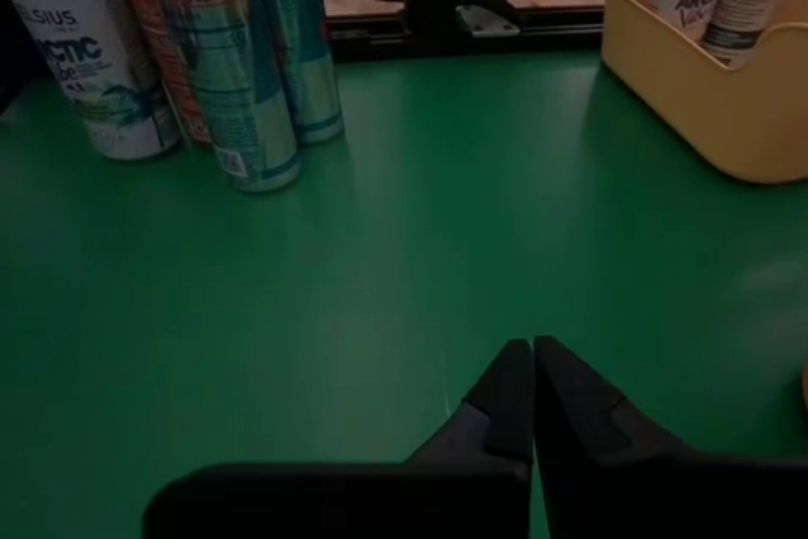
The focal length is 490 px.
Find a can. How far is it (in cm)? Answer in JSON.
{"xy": [83, 30], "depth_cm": 28.5}
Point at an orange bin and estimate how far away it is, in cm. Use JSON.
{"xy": [792, 118], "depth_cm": 31.7}
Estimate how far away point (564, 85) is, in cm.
46.1
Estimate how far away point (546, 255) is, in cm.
30.9
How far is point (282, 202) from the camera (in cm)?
33.3
